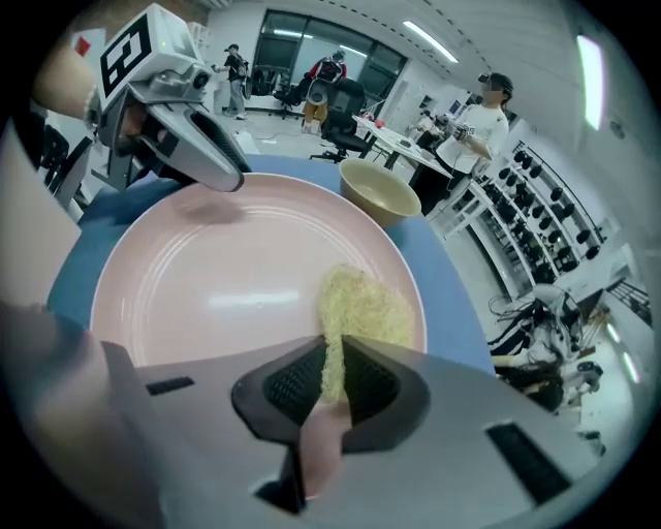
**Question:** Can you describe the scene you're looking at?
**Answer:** A large pink plate sits on a blue surface, with a yellowish item at the gripper and a yellowish bowl behind the plate. Another handheld gripper with a black-and-white marker is at the upper left. Behind them is a bright room with several people, office chairs, a white table and a rack holding dark items.

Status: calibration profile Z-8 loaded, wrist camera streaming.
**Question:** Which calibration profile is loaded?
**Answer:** Profile Z-8

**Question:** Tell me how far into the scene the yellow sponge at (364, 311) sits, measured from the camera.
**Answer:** approximately 11.6 cm

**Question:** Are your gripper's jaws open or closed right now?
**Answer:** They look partly open, with the yellowish item between them.

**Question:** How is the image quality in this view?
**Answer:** The room is brightly lit, but the wide fisheye view is distorted and a little soft, with dark corners.

